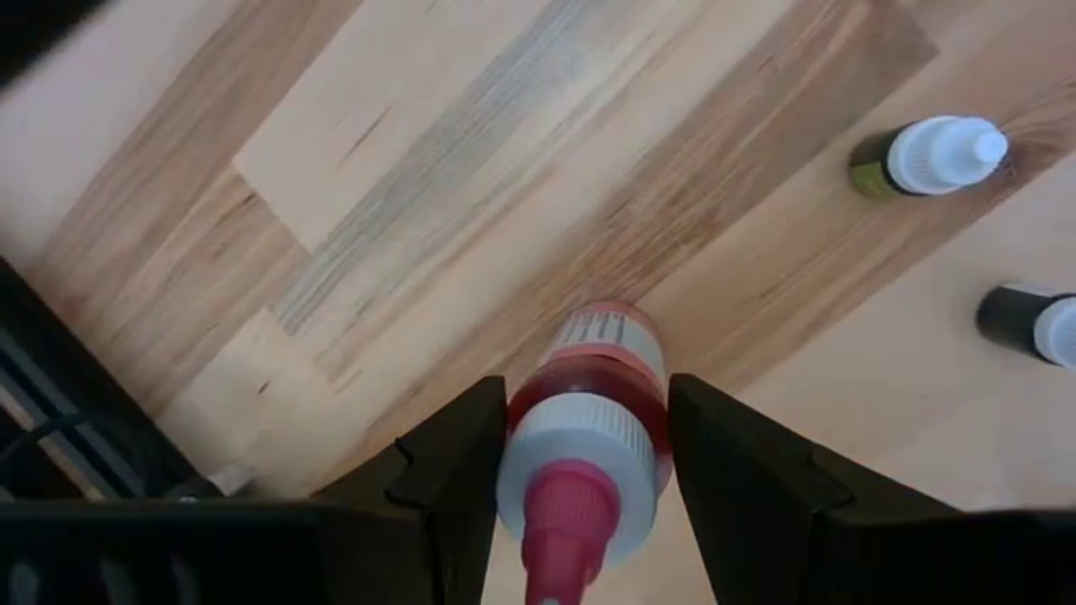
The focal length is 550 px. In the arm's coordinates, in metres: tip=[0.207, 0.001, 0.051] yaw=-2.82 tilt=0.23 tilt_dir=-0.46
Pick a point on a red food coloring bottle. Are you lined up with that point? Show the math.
Red food coloring bottle: pixel (584, 395)
Spot straight below the gripper: (592, 403)
Gap right in the picture ~ 0.000 m
Gap up in the picture ~ 0.005 m
Picture right, in the arm's axes = (cos(yaw), sin(yaw)) = (cos(-2.82), sin(-2.82)) = (-0.949, -0.316)
Picture up, in the arm's axes = (-sin(yaw), cos(yaw)) = (0.316, -0.949)
Move = gap right * picture right + gap up * picture up = 0.000 * (-0.949, -0.316) + 0.005 * (0.316, -0.949) = (0.002, -0.005) m
Goal = tip + move = (0.207, 0.001) + (0.002, -0.005) = (0.209, -0.004) m
Length of the move = sqrt(0.002**2 + (-0.005)**2) = 0.005 m
Lined up (within 0.02 m)? 0.005 < 0.02, so yes
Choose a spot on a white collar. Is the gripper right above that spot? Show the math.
White collar: pixel (579, 432)
Spot straight below the gripper: (592, 403)
Gap right in the picture ~ 0.000 m
Gap up in the picture ~ 0.002 m
Picture right, in the arm's axes = (cos(yaw), sin(yaw)) = (cos(-2.82), sin(-2.82)) = (-0.949, -0.316)
Picture up, in the arm's axes = (-sin(yaw), cos(yaw)) = (0.316, -0.949)
Move = gap right * picture right + gap up * picture up = 0.000 * (-0.949, -0.316) + 0.002 * (0.316, -0.949) = (0.001, -0.002) m
Goal = tip + move = (0.207, 0.001) + (0.001, -0.002) = (0.208, -0.001) m
Length of the move = sqrt(0.001**2 + (-0.002)**2) = 0.002 m
Lined up (within 0.02 m)? 0.002 < 0.02, so yes
